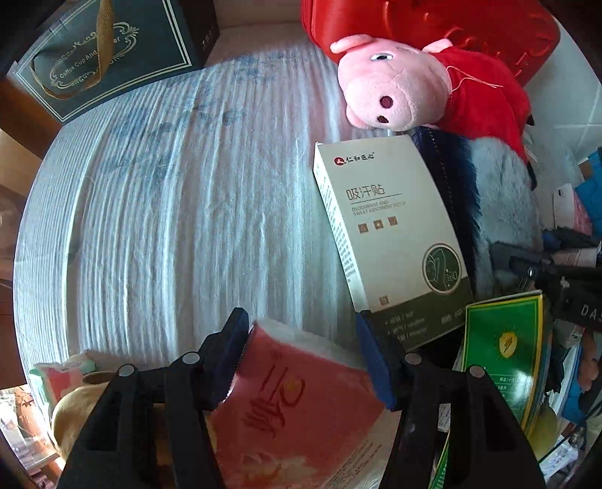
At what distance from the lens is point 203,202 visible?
0.542 feet

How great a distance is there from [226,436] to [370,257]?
12.7 cm

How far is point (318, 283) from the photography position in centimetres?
16.2

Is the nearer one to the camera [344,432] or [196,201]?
[344,432]

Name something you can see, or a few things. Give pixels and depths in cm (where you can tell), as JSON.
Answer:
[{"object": "grey-blue furry plush", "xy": [500, 196]}, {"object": "pale striped cloth", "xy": [169, 210], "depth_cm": 16.5}, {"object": "pink pig toy", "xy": [395, 90]}, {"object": "red bag", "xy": [432, 18]}, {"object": "dark green gift box", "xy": [112, 52]}, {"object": "pink tissue pack", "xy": [297, 406]}]

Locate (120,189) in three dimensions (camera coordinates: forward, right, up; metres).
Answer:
(0.167, -0.173, 0.063)

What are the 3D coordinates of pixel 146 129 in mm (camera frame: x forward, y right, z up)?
(173, -157, 128)

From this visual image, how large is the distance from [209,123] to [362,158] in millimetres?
139

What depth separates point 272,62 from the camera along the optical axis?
0.18 metres

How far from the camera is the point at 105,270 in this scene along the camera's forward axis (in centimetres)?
15.9

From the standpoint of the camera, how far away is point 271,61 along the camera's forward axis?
180 mm

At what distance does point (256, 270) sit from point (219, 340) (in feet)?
0.26

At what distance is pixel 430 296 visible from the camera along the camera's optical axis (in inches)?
4.91

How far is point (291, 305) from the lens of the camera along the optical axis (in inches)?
6.25

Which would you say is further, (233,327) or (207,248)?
(207,248)

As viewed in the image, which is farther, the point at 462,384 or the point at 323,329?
the point at 323,329

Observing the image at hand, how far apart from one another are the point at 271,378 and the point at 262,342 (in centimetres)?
1.8

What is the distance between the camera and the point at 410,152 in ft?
0.46
